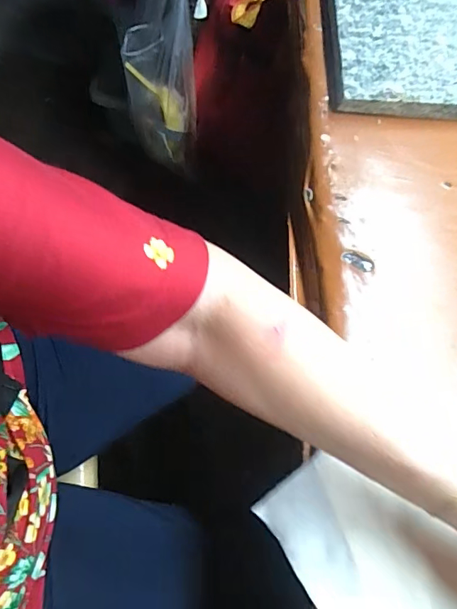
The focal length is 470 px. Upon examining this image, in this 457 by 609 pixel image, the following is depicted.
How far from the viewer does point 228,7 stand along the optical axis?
0.615m

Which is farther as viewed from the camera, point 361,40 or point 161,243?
point 361,40

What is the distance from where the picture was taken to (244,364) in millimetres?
251

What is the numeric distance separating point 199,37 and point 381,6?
325 mm

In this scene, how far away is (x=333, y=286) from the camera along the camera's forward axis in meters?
0.394

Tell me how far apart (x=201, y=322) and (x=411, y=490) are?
138 millimetres

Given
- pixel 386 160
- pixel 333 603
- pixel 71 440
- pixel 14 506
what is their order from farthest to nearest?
pixel 71 440 > pixel 386 160 > pixel 14 506 > pixel 333 603

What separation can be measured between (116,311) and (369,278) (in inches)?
9.67

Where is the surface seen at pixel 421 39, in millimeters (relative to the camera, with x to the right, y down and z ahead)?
(191, -264, 463)

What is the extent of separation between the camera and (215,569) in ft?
1.655

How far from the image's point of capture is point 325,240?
1.332 ft

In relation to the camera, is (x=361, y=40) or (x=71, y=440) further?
(x=71, y=440)

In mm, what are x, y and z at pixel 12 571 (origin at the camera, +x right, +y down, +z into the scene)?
(-172, 212, 373)

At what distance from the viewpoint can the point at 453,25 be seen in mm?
470

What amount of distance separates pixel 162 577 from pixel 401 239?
1.291ft

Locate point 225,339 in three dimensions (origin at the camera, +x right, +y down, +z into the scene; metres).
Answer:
(-0.002, 0.018, 0.249)

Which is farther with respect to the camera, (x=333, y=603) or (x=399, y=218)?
(x=399, y=218)

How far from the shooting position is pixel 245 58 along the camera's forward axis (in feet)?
2.242

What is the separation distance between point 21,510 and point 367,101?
474 millimetres

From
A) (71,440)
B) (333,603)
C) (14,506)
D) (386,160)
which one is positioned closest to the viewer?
(333,603)

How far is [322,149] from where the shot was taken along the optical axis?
1.431ft

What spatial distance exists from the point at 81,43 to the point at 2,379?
3.098 feet

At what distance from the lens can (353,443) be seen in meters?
0.247
